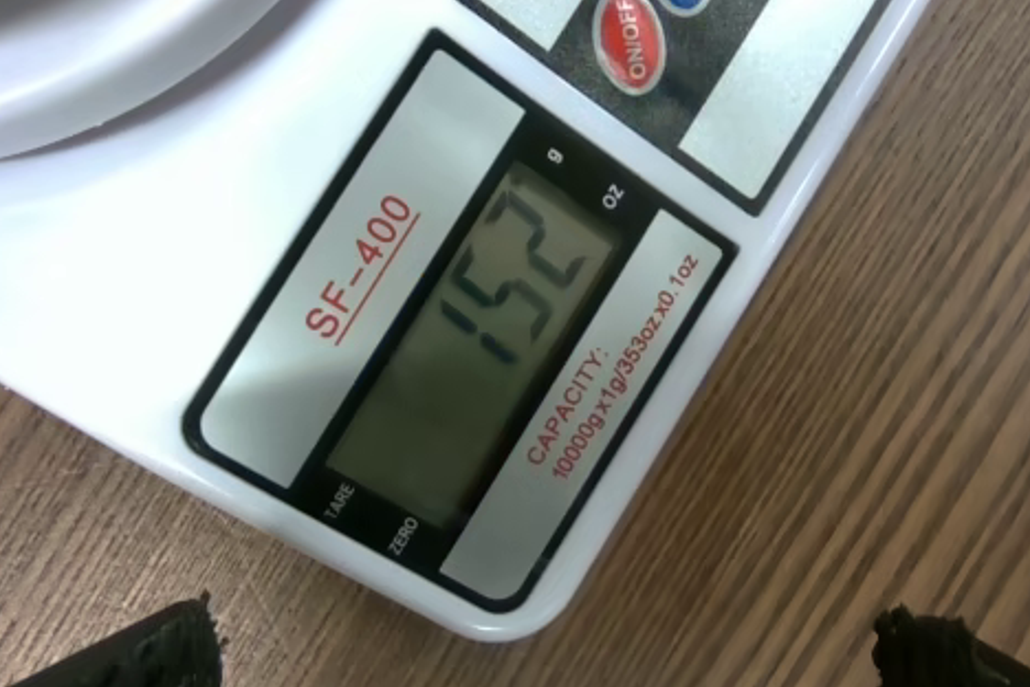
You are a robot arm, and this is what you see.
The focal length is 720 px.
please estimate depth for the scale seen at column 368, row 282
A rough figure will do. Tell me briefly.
The camera sees the scale seen at column 368, row 282 at a depth of 10cm.
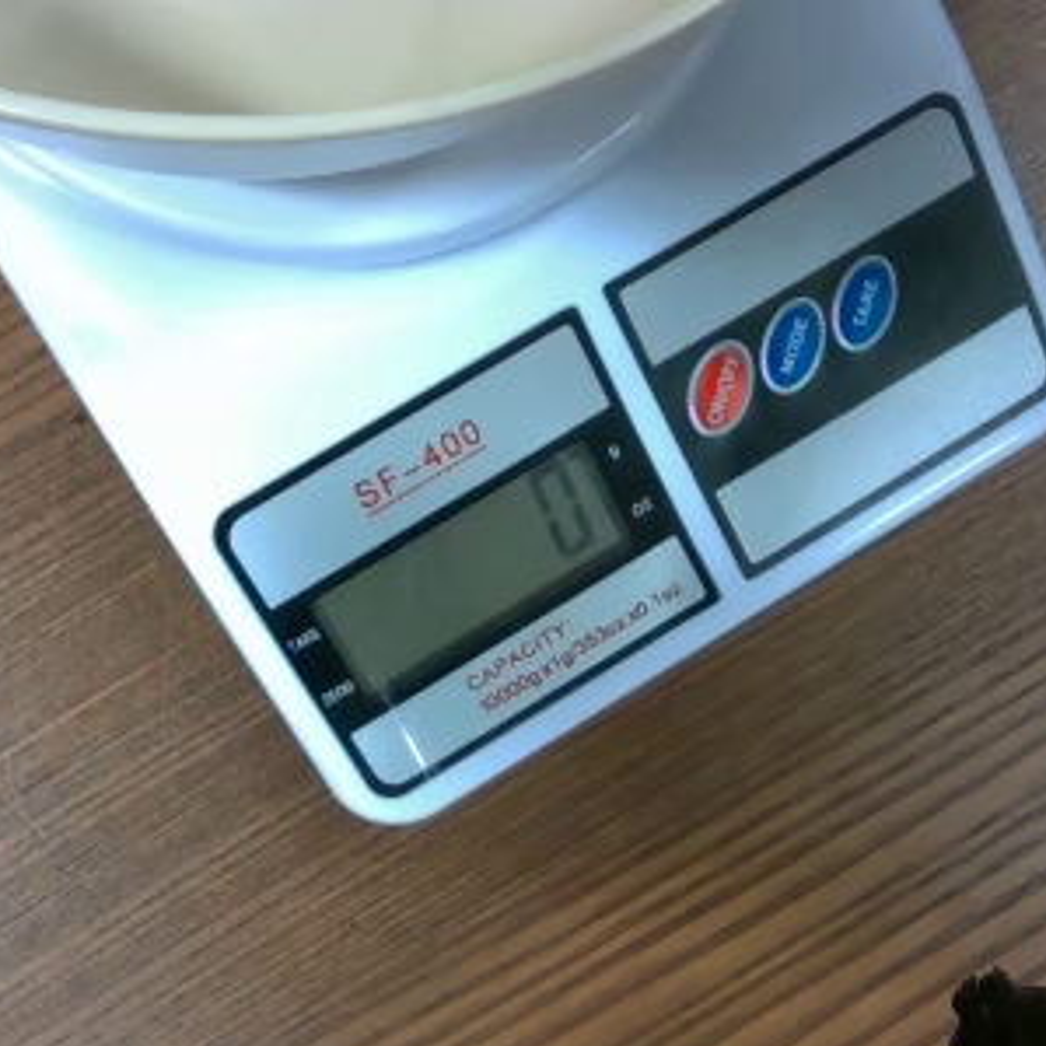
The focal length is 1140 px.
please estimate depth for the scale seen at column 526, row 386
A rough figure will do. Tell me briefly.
The camera sees the scale seen at column 526, row 386 at a depth of 18cm.
